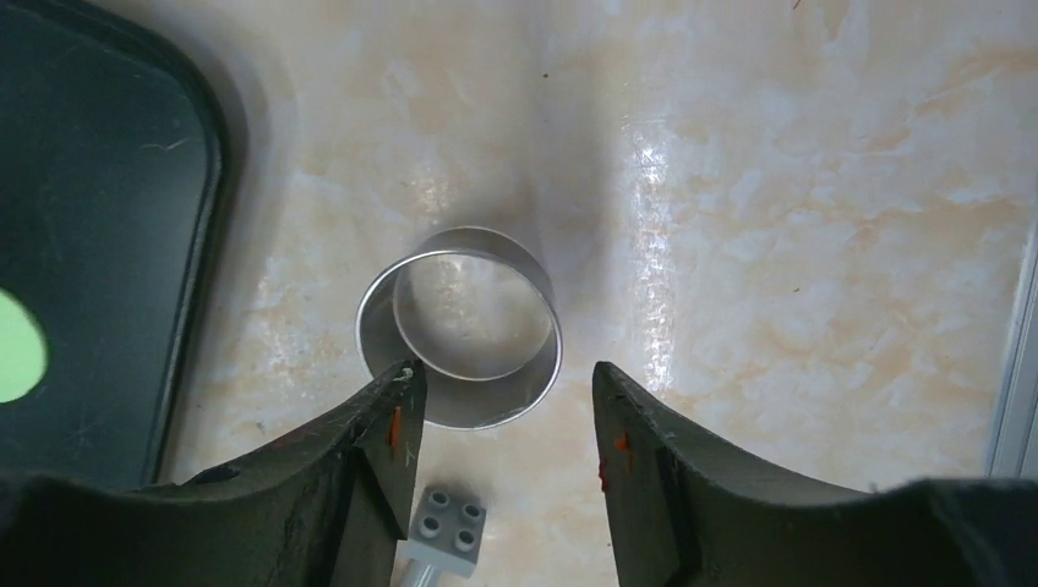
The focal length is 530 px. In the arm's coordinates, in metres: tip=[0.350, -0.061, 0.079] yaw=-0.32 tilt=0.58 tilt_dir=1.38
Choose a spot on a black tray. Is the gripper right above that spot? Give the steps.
Black tray: pixel (113, 133)
Going straight down, the gripper lands at: (521, 300)
Gap right in the image ≈ -0.159 m
Gap up in the image ≈ 0.063 m
Image right, in the arm's axes = (cos(yaw), sin(yaw)) = (cos(-0.32), sin(-0.32)) = (0.949, -0.315)
Image up, in the arm's axes = (-sin(yaw), cos(yaw)) = (0.315, 0.949)
Move = gap right × image right + gap up × image up = -0.159 × (0.949, -0.315) + 0.063 × (0.315, 0.949) = (-0.131, 0.110) m
New position = tip + move = (0.350, -0.061) + (-0.131, 0.110) = (0.219, 0.049) m
Distance to move = √((-0.131)² + 0.110²) = 0.171 m
Lined up (within 0.02 m)? 0.171 ≥ 0.02, so no
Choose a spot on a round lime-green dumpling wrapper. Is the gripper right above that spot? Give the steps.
Round lime-green dumpling wrapper: pixel (23, 345)
Going straight down, the gripper lands at: (521, 300)
Gap right in the image ≈ -0.223 m
Gap up in the image ≈ -0.027 m
Image right, in the arm's axes = (cos(yaw), sin(yaw)) = (cos(-0.32), sin(-0.32)) = (0.949, -0.315)
Image up, in the arm's axes = (-sin(yaw), cos(yaw)) = (0.315, 0.949)
Move = gap right × image right + gap up × image up = -0.223 × (0.949, -0.315) + (-0.027) × (0.315, 0.949) = (-0.220, 0.045) m
New position = tip + move = (0.350, -0.061) + (-0.220, 0.045) = (0.130, -0.016) m
Distance to move = √((-0.220)² + 0.045²) = 0.225 m
Lined up (within 0.02 m)? 0.225 ≥ 0.02, so no
